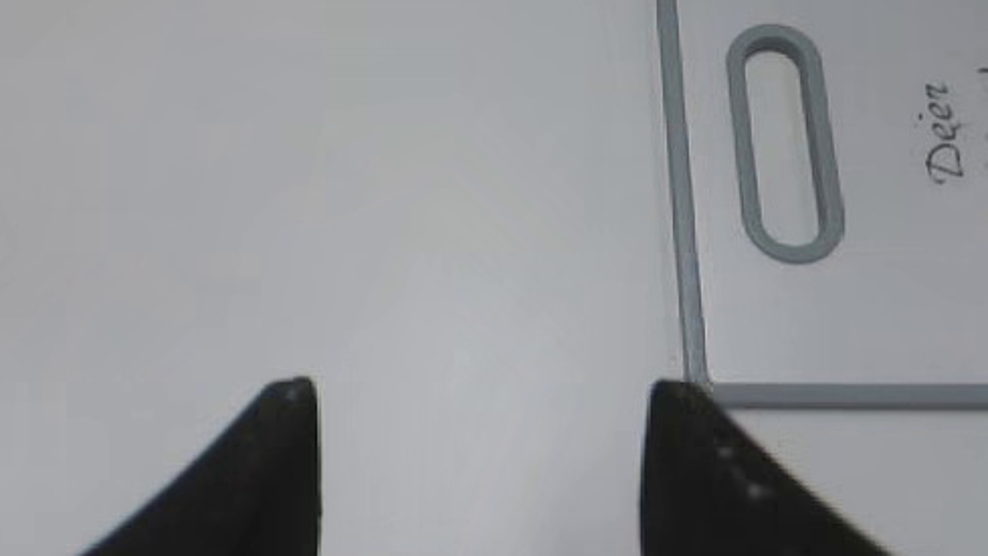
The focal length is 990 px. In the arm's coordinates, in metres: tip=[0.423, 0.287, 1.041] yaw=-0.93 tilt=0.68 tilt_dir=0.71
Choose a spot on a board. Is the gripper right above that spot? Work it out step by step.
Board: pixel (681, 182)
Spot straight below the gripper: (506, 504)
Offset right in the picture ≈ 0.076 m
Offset up in the picture ≈ 0.130 m
Picture right, in the arm's axes = (cos(yaw), sin(yaw)) = (cos(-0.93), sin(-0.93)) = (0.598, -0.802)
Picture up, in the arm's axes = (-sin(yaw), cos(yaw)) = (0.802, 0.598)
Move = offset right * picture right + offset up * picture up = 0.076 * (0.598, -0.802) + 0.130 * (0.802, 0.598) = (0.150, 0.017) m
Goal = tip + move = (0.423, 0.287) + (0.150, 0.017) = (0.573, 0.304) m
Distance to move = sqrt(0.150^2 + 0.017^2) = 0.151 m
Lined up (within 0.02 m)? 0.151 >= 0.02, so no
